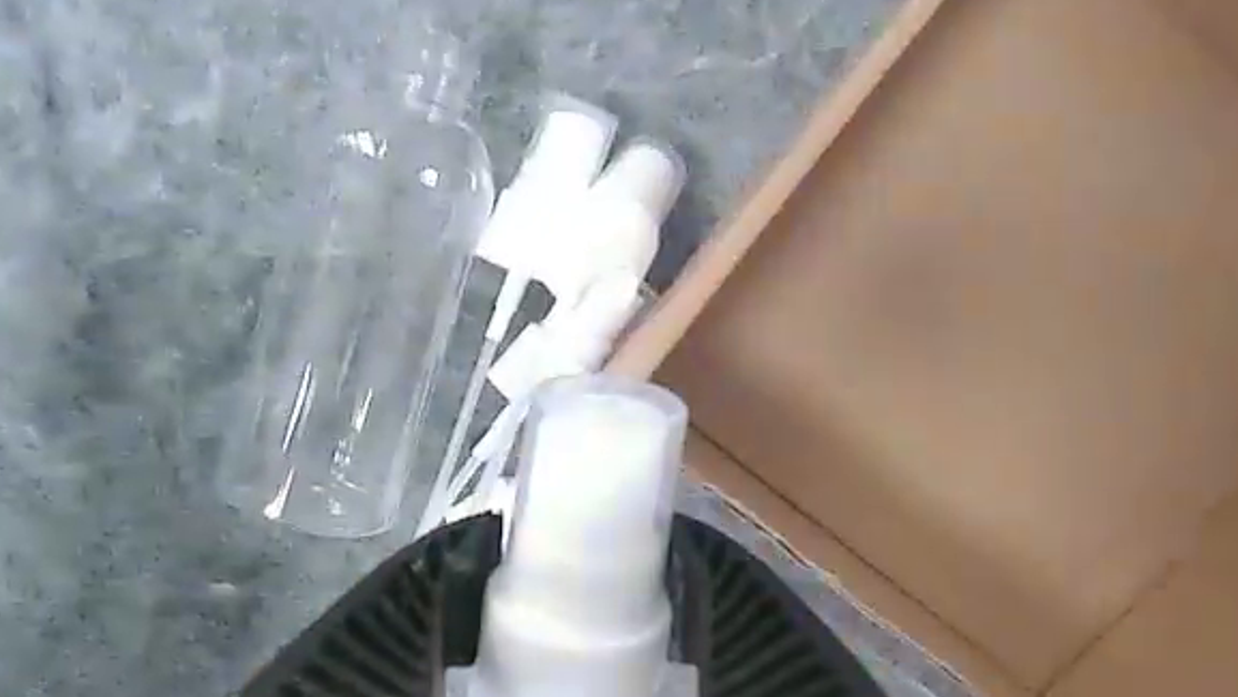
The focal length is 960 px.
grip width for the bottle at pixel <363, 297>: 4.6 centimeters
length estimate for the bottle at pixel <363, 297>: 13.1 centimeters
